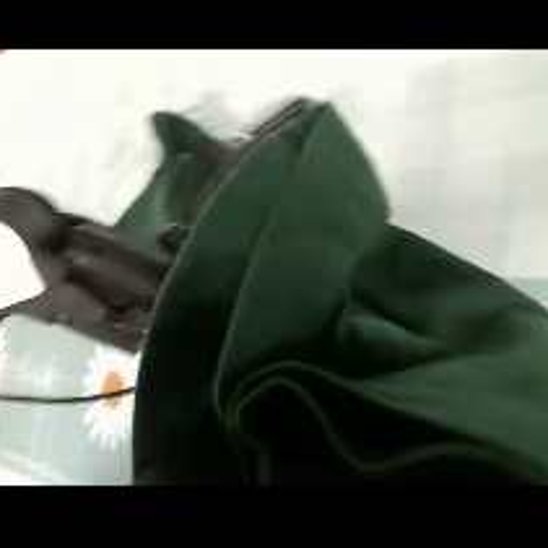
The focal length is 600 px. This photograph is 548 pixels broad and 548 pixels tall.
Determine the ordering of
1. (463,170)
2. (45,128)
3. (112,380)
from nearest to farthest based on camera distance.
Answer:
(463,170) → (112,380) → (45,128)

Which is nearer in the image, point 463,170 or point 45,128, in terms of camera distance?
point 463,170

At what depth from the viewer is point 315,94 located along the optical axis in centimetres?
51.5

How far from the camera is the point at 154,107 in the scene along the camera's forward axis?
2.167 ft

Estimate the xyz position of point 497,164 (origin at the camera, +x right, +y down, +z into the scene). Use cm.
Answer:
(14.7, -7.2, 40.6)

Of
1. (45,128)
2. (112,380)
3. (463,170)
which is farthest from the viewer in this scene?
(45,128)

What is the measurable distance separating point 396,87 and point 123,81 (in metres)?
0.374

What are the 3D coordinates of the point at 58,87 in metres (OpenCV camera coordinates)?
(-0.295, -0.256, 0.813)

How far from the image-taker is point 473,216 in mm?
409

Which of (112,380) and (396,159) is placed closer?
(396,159)

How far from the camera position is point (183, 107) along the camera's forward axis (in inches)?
24.72

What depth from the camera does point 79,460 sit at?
634 mm

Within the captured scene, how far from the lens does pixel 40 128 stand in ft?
2.702

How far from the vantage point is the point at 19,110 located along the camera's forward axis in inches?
34.46

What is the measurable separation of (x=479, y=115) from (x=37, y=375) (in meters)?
0.574

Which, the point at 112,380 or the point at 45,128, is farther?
the point at 45,128

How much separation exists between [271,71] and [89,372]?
370 mm

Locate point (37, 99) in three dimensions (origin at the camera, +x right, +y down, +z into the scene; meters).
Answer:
(-0.337, -0.248, 0.846)

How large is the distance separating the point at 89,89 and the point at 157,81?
5.53 inches

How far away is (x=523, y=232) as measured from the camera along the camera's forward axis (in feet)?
1.270

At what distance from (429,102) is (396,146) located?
0.038m

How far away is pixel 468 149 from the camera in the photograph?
0.420m

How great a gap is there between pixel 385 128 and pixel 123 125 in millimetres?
351
